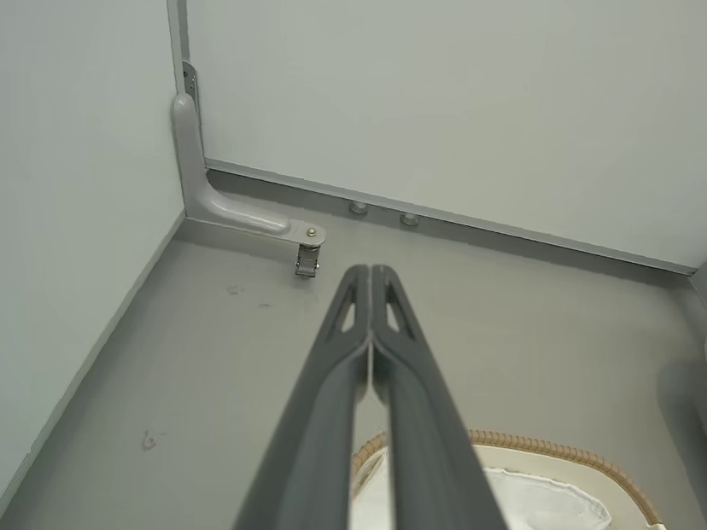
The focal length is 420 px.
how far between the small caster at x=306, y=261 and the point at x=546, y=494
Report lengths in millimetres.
415 mm
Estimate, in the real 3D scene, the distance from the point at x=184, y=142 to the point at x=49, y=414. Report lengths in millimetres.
335 mm
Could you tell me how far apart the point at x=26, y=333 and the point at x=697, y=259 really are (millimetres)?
1002 mm
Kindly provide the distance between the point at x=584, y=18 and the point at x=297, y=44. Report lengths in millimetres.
369 mm
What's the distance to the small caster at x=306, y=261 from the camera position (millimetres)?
631 mm
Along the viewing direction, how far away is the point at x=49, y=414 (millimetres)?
388 mm
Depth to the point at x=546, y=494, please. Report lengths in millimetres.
416 mm
